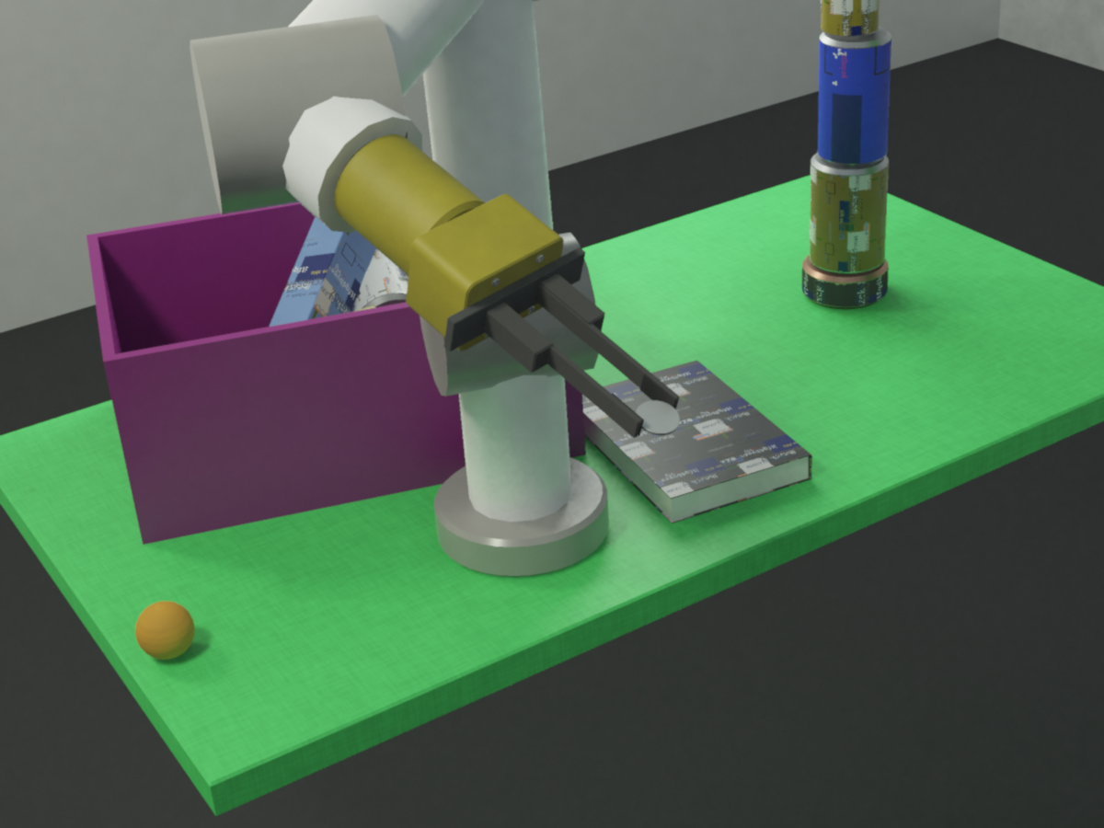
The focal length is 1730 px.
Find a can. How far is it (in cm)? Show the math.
Pixel: (847, 216)
Endpoints: (809, 213), (886, 216)
Apparent size = √((886 − 809)² + (216 − 213)²) = 77 px
True size ≈ 7.3 cm
Depth = focal length × true size / apparent size = 1730 × 7.3 / 77 = 164.0 cm
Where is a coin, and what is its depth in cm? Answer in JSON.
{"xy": [659, 418], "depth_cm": 92.9}
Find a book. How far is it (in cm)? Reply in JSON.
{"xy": [703, 448], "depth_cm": 144.3}
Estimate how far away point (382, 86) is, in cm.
102.1
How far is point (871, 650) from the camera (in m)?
2.617
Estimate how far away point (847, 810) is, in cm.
232.2
